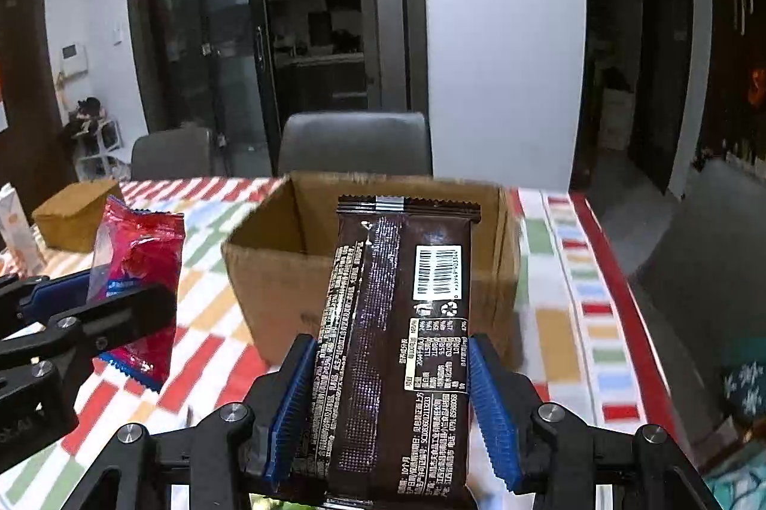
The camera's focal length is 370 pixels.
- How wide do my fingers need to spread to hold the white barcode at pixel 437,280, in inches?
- 0.6 inches.
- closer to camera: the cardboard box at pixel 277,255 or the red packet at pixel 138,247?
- The red packet.
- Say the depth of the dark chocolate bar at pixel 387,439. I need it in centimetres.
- 9.4 centimetres.
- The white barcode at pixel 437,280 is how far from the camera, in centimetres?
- 12.6 centimetres.
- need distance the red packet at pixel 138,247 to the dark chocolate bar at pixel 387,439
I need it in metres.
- 0.108 metres.
